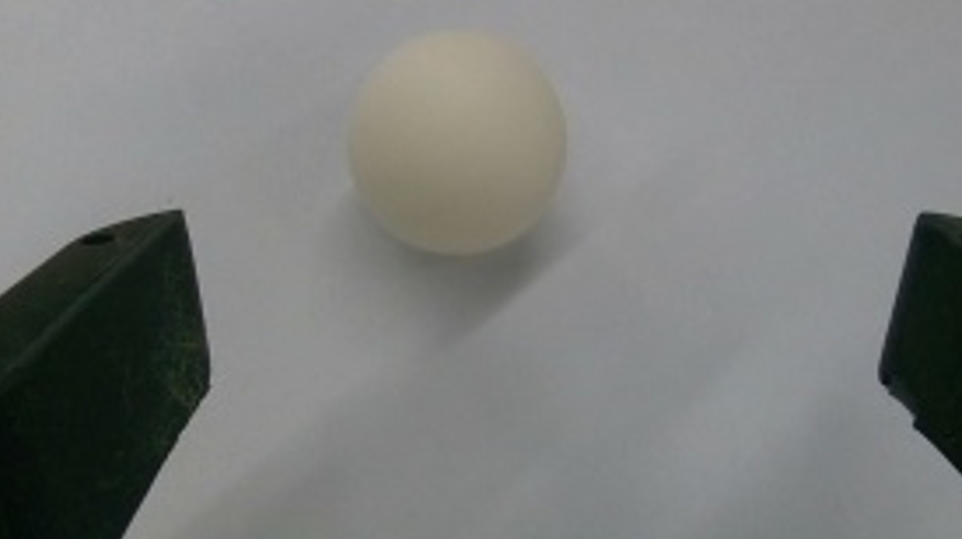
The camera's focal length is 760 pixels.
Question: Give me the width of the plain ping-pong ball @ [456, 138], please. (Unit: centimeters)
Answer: about 3.6 cm

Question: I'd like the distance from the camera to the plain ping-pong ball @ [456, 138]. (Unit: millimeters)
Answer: about 122 mm

